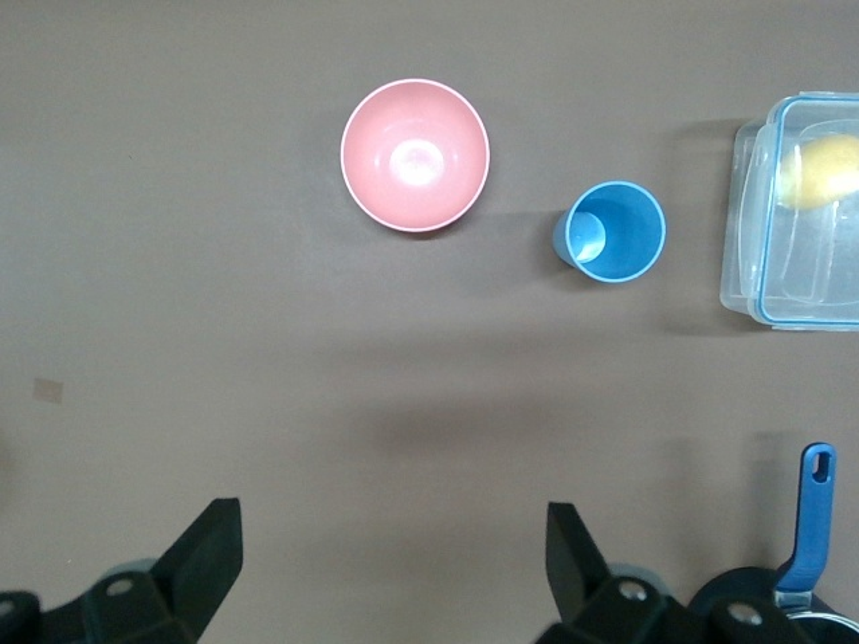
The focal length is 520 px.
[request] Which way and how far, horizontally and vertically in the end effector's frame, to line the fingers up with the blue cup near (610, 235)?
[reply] 19.2 centimetres to the right, 10.7 centimetres up
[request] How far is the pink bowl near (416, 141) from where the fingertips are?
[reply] 41.6 centimetres
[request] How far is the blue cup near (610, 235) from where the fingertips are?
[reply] 42.9 centimetres
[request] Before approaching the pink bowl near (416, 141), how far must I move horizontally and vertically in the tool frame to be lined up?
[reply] 0.1 centimetres to the left, 19.7 centimetres up
